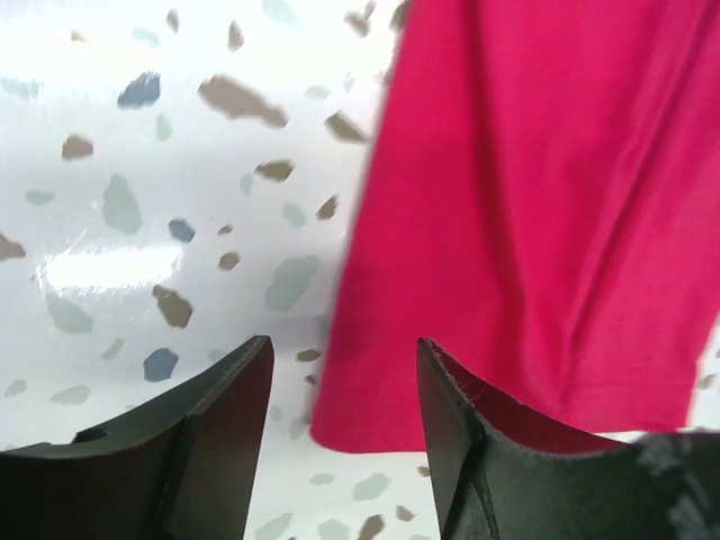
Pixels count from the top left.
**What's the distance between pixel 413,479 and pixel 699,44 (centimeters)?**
about 24 cm

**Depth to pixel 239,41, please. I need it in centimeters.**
about 15 cm

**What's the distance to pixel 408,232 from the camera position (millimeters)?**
about 184 mm

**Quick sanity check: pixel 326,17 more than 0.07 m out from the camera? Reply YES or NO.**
YES

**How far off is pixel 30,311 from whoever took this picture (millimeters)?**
about 159 mm

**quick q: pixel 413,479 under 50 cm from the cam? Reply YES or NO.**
YES

